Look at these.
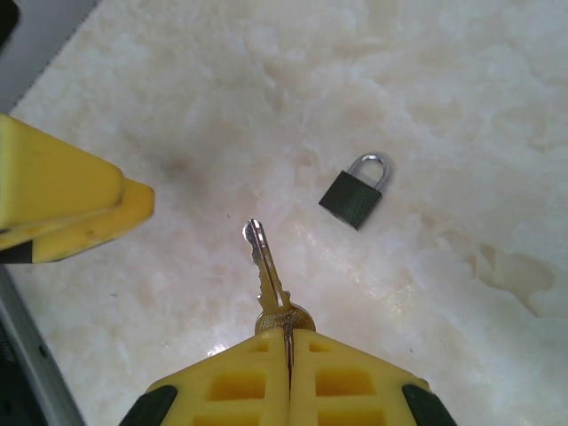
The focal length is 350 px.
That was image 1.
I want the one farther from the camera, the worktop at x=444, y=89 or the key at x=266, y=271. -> the worktop
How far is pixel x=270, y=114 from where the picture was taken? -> ~28.2 centimeters
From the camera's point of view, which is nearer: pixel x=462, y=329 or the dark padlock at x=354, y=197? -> pixel x=462, y=329
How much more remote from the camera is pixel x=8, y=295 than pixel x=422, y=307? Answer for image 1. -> ~12.8 centimeters
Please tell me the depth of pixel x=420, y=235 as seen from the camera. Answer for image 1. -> ~21.6 centimeters
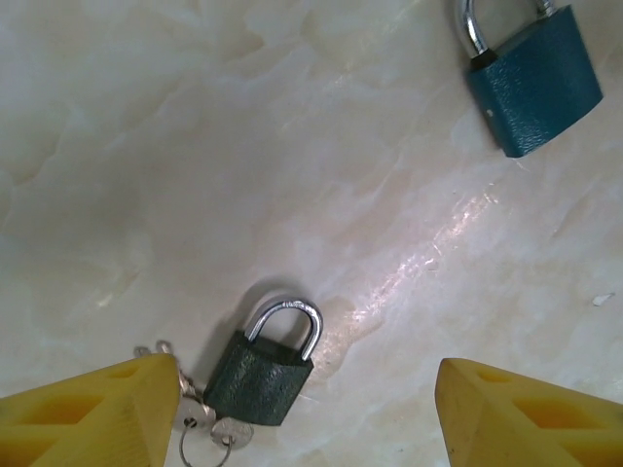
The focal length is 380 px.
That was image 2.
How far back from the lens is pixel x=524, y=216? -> ~15.3 centimeters
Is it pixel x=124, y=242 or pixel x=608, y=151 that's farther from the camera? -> pixel x=608, y=151
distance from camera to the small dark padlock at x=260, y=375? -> ~13.5 centimeters
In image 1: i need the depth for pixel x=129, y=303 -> ~28.1 centimeters
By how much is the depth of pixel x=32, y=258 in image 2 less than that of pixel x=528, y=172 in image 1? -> 8.0 centimeters
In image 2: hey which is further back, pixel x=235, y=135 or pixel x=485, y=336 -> pixel x=485, y=336
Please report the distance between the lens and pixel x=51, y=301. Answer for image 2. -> ~12.8 centimeters
